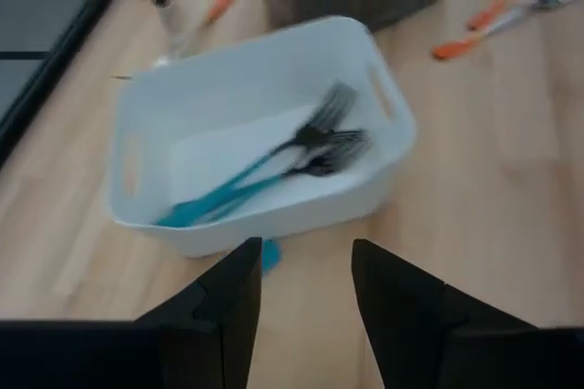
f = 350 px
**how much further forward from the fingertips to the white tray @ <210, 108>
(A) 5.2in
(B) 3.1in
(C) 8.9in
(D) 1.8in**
C

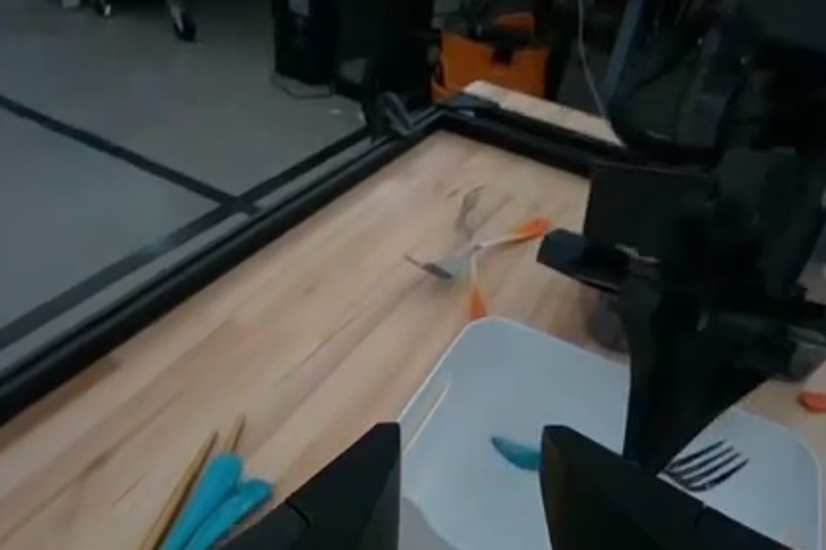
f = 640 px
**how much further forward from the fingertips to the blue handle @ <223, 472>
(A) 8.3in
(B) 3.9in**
A

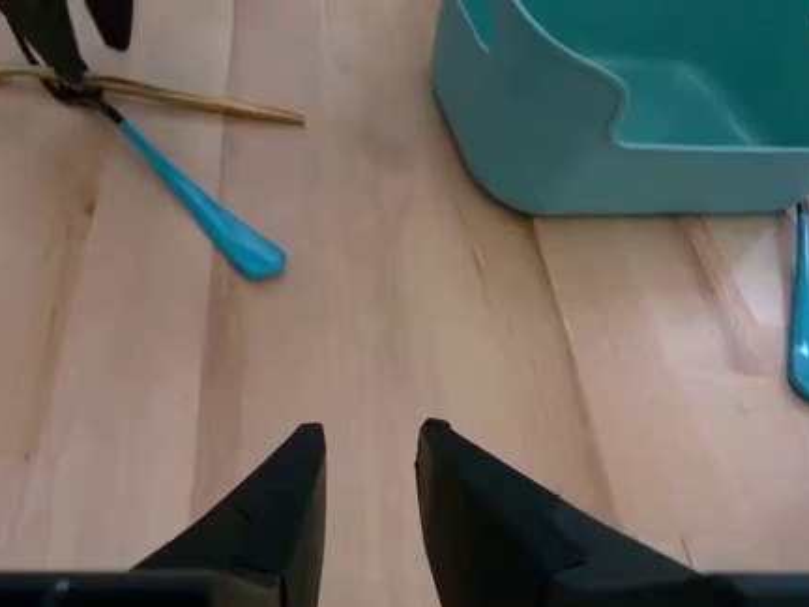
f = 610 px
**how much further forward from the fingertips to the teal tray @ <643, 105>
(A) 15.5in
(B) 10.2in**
B

